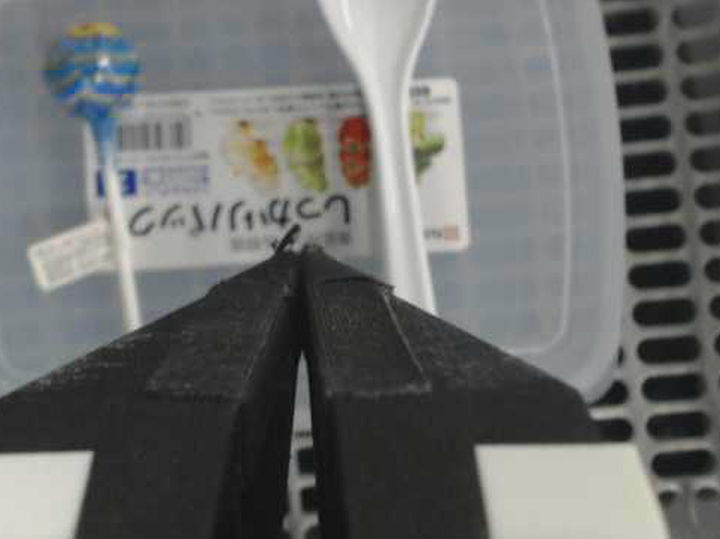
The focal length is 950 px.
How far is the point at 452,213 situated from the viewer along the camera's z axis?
0.29 m

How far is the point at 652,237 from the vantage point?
0.37 meters

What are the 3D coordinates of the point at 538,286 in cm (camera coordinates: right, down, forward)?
(5.5, 0.5, 29.4)

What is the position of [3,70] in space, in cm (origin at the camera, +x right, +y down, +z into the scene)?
(-11.2, -6.2, 29.1)

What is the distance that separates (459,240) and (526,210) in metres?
0.02

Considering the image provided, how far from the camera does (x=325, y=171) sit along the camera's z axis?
0.949ft

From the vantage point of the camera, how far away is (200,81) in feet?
0.95

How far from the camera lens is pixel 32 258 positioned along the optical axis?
275 mm

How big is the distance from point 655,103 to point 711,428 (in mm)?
125

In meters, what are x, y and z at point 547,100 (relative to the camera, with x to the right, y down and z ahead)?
(0.059, -0.053, 0.299)

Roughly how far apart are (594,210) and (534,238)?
2.0 cm

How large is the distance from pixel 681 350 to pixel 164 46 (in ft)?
0.72

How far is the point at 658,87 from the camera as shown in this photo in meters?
0.36

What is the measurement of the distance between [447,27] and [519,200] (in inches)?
2.34

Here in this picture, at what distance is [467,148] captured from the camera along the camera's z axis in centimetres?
29.6

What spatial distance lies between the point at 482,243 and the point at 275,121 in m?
0.07

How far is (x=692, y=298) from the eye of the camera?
36.0 centimetres

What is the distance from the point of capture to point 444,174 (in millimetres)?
294
